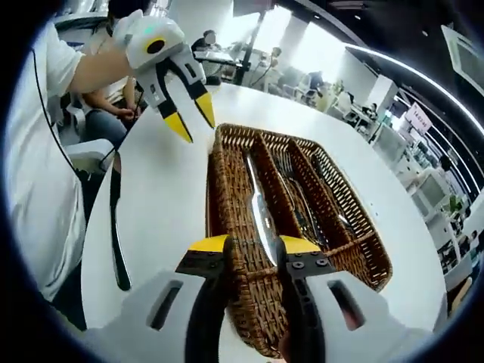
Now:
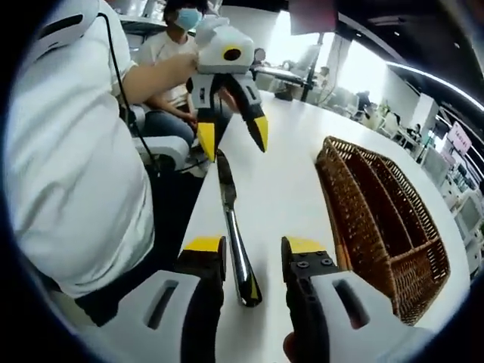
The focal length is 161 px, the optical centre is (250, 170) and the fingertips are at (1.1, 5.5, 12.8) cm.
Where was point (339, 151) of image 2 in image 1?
[239, 138]
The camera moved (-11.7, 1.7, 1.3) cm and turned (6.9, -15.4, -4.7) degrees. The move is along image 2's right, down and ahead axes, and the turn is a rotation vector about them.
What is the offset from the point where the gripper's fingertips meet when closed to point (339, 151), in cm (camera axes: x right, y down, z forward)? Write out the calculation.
Match in image 1: (239, 138)
Lens distortion: too large to triangulate
Estimated depth ≈ 30.1 cm
Right of the camera ≈ 18.7 cm
Down from the camera ≈ -3.9 cm
From the fingertips = (right, down, depth) - fingertips = (18.7, -3.9, 30.1) - (1.1, 5.5, 12.8) = (17.6, -9.4, 17.3) cm
Between the fingers? no
